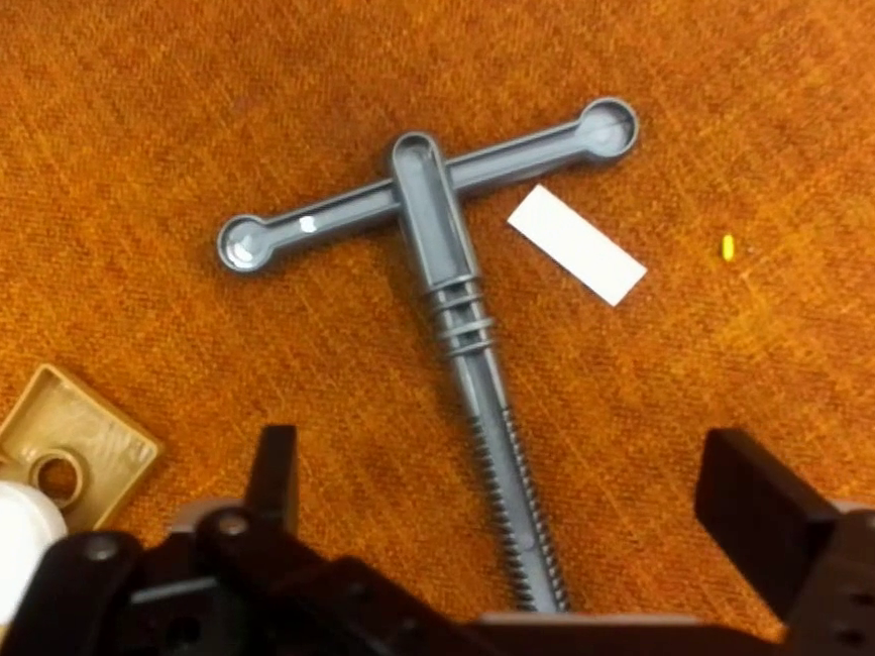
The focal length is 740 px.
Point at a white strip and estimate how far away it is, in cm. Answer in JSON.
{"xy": [547, 221], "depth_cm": 19.5}
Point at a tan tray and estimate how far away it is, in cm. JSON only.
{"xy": [71, 448], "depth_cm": 20.3}
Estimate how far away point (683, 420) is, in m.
0.192
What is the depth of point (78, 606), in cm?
9.5
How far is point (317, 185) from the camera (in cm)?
20.2
